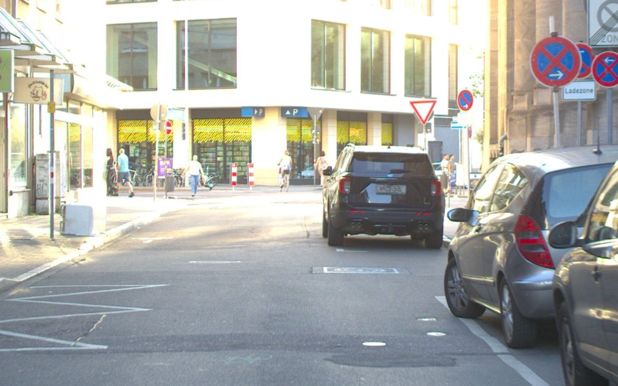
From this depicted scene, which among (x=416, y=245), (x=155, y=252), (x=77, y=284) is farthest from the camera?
(x=416, y=245)

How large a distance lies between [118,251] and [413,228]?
196 inches

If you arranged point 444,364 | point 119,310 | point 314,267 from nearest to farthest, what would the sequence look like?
1. point 444,364
2. point 119,310
3. point 314,267

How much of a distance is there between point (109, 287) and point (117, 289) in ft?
0.31

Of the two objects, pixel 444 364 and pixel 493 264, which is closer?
pixel 444 364

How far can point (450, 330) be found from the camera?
1495 centimetres

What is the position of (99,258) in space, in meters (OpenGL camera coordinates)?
(-3.21, -1.00, -25.46)

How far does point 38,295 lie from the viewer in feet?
61.9

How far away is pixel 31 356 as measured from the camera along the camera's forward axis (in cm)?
1304

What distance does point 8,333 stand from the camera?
1457 cm

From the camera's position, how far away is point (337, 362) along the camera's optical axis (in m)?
12.6

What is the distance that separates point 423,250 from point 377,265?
386 cm

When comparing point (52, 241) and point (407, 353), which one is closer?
point (407, 353)

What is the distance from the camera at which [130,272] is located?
22.0 meters

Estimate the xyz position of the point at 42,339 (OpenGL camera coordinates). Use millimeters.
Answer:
(-2265, -1238, -14123)

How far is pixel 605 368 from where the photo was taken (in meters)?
9.65

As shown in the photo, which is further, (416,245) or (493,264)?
(416,245)

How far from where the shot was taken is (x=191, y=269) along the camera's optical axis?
2275 cm

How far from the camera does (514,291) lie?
45.8 feet

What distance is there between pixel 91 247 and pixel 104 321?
1247cm

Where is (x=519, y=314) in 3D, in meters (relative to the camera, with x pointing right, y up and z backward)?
(1.73, -0.99, -13.63)

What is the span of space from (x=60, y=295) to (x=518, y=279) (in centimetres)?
679

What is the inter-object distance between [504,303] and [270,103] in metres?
65.4
